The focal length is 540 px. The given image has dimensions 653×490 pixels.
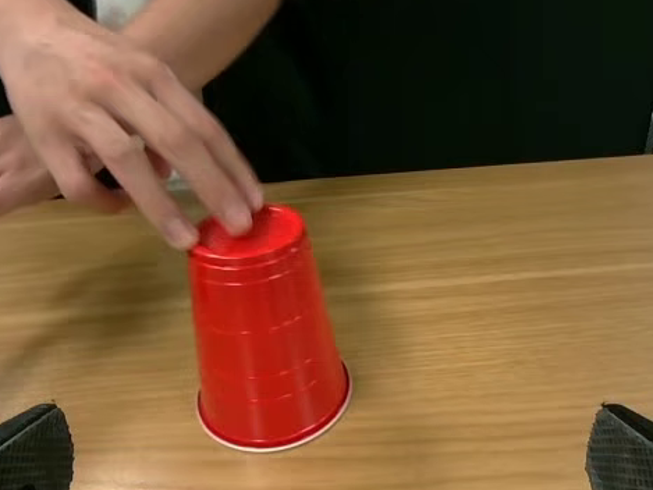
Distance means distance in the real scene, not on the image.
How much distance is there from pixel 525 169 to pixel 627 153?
55.8 centimetres

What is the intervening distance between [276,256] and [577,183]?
0.443m

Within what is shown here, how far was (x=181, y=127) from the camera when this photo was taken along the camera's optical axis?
0.270 metres

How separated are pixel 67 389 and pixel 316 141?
0.466 metres

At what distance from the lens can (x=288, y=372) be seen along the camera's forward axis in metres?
0.287

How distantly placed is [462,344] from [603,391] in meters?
0.089

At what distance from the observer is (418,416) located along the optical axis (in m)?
0.316

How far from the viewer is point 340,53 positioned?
0.828 m

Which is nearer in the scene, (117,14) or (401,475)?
(401,475)

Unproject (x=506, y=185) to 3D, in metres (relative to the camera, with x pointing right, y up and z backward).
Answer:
(0.196, 0.065, -0.587)

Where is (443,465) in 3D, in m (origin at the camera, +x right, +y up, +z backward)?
(0.062, -0.117, -0.286)

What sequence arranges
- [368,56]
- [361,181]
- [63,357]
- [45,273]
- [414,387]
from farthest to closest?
[368,56] > [361,181] > [45,273] > [63,357] > [414,387]

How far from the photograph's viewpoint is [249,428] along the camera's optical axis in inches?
11.75

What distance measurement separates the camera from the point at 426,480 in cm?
27.8

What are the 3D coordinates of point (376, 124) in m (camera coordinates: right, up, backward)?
(0.083, 0.200, -0.897)

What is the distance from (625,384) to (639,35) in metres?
0.826

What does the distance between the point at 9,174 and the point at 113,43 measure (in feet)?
0.328

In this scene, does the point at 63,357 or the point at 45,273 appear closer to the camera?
the point at 63,357

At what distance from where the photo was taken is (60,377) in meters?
0.364

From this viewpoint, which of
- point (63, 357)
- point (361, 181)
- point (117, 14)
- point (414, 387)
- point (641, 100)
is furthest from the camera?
point (641, 100)

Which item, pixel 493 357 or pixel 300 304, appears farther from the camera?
pixel 493 357

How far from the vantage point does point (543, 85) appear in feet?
3.035

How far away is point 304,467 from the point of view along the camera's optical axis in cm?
29.1
